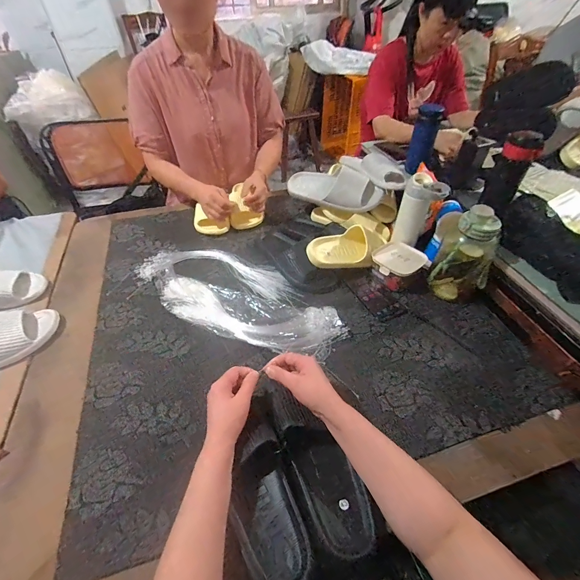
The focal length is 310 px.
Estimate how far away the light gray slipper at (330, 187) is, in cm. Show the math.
Edges: (289, 177), (383, 196)
Real size across the line of sight: about 28.1 cm
Size in the image = sqrt((383 - 289)^2 + (196 - 177)^2) = 96 px
Distance from the camera = focal length * real size / size in the image = 310 * 28.1 / 96 = 90.7 cm
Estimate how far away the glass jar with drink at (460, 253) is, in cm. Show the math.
Edges: (473, 205), (457, 300)
Real size across the line of sight: about 21.1 cm
Size in the image = sqrt((473 - 457)^2 + (300 - 205)^2) = 96 px
Distance from the camera = focal length * real size / size in the image = 310 * 21.1 / 96 = 68.1 cm
